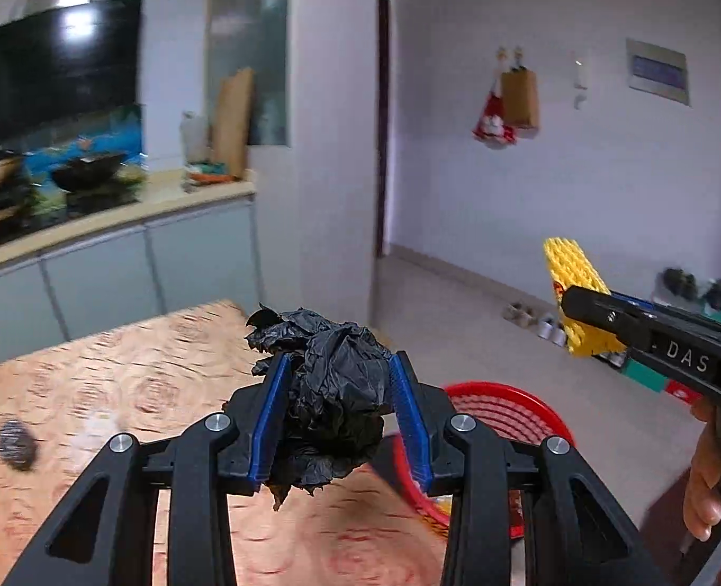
Question: How far apart, point to point, are the basket located at (502, 413) and the table located at (125, 385)? In inches, please. No need to be exact. Don't use digits.
Answer: Nineteen inches

Question: How far apart, point to point, are the crumpled black plastic bag located at (332, 397) and the yellow sleeve located at (575, 266)? In inches, please. No need to be exact. Don't use digits.
Answer: Six inches

Question: How far apart, point to point, are the spot at (439, 174) and the spot at (379, 239)? In inches, please. No need to be exact. Don't use digits.
Answer: Twenty-seven inches

Question: How far apart, point to point, are the spot at (366, 6) and the spot at (194, 389)? In inches, please. No need to be exact. Don't use digits.
Answer: Forty-four inches

Question: How far apart, point to point, are the spot at (213, 232) and the spot at (385, 277)? In inches, please. No need to be exact. Don't use digits.
Answer: Fifty-four inches

